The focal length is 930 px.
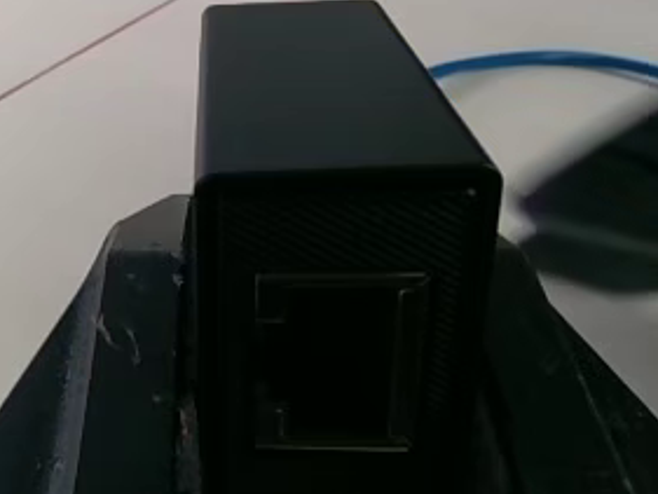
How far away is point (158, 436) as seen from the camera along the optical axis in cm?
5.9

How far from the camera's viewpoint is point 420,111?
2.78 inches

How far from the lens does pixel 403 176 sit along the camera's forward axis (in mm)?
62

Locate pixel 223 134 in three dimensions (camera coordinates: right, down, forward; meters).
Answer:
(-0.008, -0.008, 0.066)

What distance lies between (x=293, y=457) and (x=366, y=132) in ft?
0.08

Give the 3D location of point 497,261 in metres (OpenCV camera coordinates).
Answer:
(0.014, 0.001, 0.082)

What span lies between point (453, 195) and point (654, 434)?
2.2 centimetres

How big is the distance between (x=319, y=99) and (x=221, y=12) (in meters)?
0.02

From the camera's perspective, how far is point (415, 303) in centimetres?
6.6

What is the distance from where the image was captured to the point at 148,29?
31.2 centimetres

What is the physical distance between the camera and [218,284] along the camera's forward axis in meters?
0.06

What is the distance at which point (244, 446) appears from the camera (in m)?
0.07

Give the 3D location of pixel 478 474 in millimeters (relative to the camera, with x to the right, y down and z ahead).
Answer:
(10, 16, 68)

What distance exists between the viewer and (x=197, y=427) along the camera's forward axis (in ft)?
0.22

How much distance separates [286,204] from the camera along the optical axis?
62 mm

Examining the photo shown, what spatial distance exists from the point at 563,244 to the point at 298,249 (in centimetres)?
11.8
